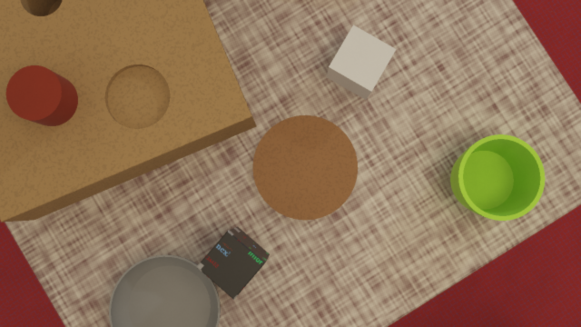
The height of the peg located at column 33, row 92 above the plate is 3.6 cm.
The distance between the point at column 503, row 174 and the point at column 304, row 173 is 17.8 cm.
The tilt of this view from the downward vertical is 4°.
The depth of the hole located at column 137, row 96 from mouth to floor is 0.7 cm.
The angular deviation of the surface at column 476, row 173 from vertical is 90°.
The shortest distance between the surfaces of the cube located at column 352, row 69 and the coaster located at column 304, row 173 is 3.4 cm.
